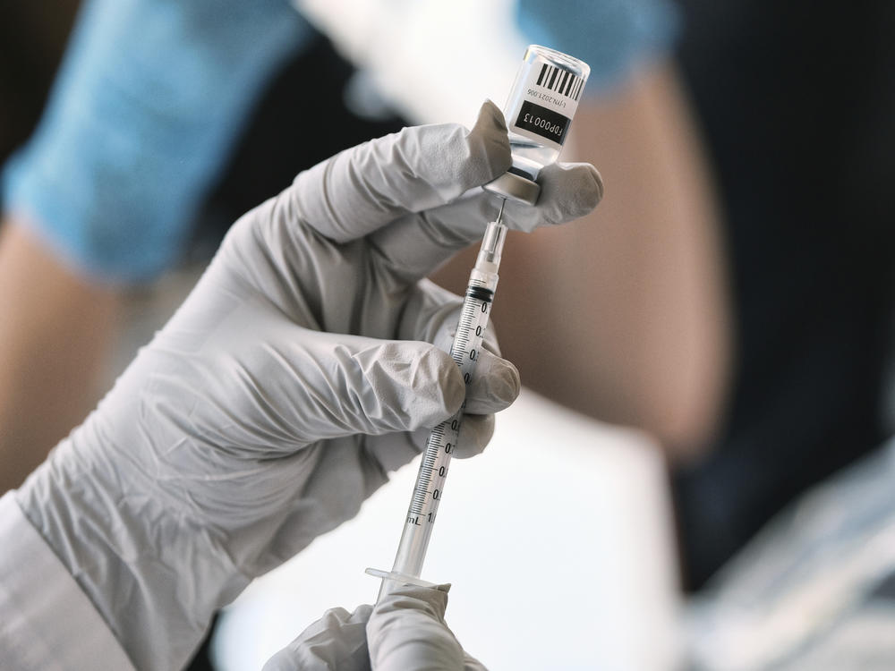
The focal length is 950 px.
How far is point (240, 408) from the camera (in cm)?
24.4
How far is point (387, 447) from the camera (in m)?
0.264
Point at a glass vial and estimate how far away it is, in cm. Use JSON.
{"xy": [539, 116], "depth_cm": 22.6}
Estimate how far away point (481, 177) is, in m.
0.225
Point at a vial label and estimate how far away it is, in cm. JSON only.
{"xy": [547, 104], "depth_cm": 22.5}
